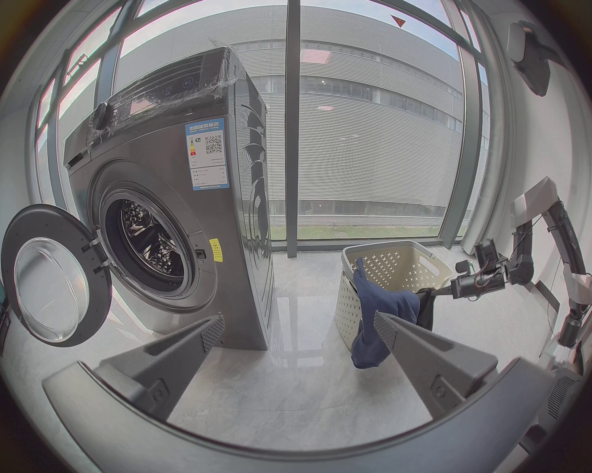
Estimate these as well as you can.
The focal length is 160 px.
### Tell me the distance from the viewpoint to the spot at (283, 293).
It's roughly 812 millimeters from the lens.

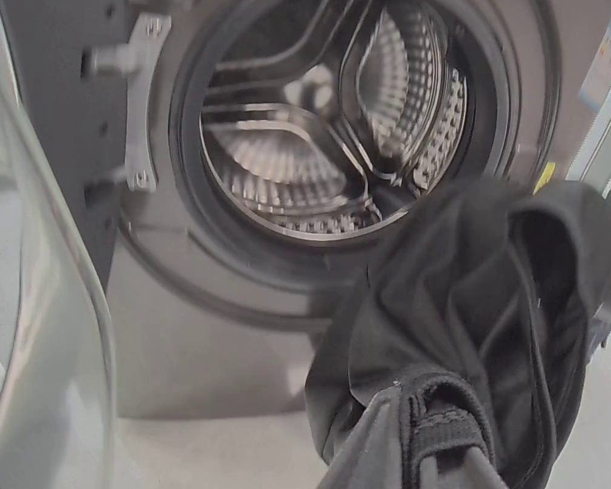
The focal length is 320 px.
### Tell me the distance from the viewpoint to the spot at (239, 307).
It's roughly 346 millimeters from the lens.

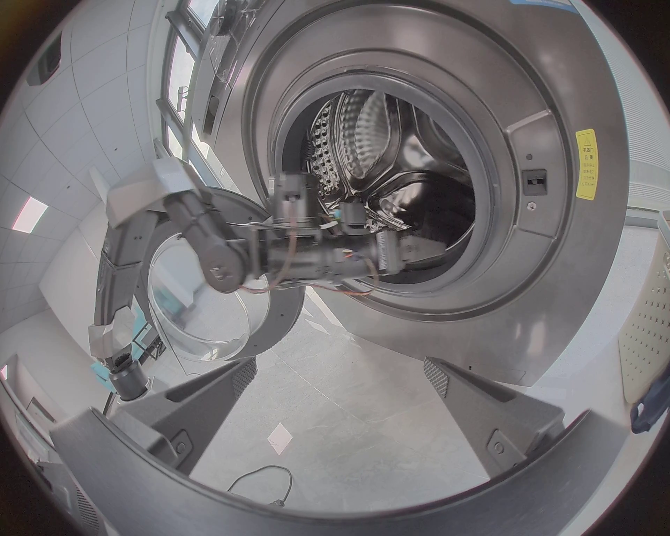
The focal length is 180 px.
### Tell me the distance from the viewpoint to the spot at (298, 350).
It's roughly 732 millimeters from the lens.

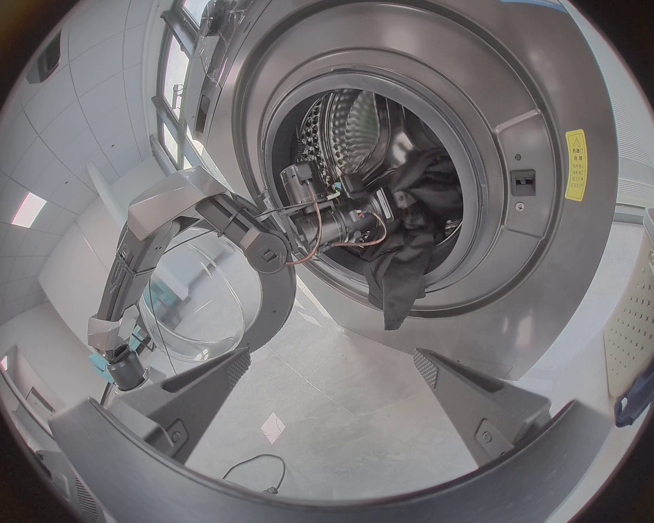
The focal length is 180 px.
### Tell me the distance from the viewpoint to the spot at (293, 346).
It's roughly 706 millimeters from the lens.

